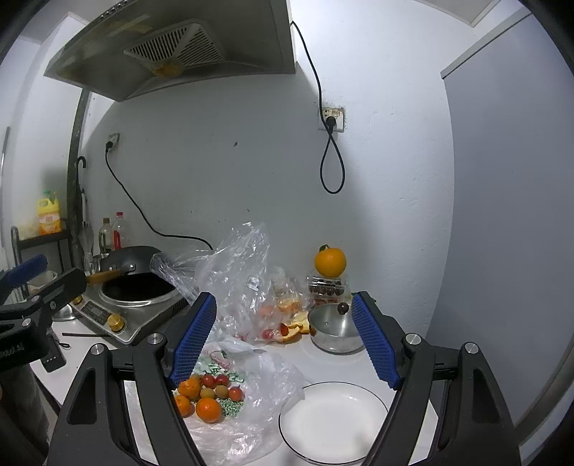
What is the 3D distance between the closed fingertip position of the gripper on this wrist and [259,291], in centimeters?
40.8

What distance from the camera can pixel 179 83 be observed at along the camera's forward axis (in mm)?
701

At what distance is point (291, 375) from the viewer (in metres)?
0.336

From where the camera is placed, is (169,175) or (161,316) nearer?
(161,316)

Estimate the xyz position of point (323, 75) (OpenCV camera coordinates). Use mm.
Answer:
(150, -592, 660)

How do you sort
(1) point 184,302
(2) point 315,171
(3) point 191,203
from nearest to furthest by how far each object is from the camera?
(1) point 184,302 < (2) point 315,171 < (3) point 191,203

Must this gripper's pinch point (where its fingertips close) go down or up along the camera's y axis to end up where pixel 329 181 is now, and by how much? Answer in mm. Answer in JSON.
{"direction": "up", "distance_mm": 216}

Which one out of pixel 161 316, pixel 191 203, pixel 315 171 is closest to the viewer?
pixel 161 316

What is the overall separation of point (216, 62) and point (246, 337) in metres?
0.931

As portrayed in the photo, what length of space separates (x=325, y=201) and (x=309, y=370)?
52.5 centimetres

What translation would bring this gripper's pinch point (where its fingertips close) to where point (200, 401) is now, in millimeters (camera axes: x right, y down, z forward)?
(-137, 235, 136)

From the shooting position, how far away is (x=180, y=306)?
1.937 feet

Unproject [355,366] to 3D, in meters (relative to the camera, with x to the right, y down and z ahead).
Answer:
(0.162, 0.296, 0.415)

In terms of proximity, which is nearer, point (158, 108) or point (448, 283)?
point (448, 283)

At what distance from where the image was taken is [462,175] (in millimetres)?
435

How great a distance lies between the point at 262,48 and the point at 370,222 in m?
0.693

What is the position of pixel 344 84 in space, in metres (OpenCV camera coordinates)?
(0.227, -0.556, 0.657)

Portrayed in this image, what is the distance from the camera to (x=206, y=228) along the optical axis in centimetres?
79.1

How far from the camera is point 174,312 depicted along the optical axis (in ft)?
1.827

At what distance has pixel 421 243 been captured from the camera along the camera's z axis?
716 millimetres

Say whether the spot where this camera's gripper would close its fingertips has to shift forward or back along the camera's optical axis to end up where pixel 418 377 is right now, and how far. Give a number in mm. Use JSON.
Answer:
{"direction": "back", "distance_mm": 76}

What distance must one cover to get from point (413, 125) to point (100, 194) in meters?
1.436

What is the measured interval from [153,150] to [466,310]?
1.216 m

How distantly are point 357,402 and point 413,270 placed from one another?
1.942 ft

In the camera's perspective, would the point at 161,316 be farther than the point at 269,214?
No

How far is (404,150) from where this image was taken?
67.3 cm

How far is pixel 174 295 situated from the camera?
535mm
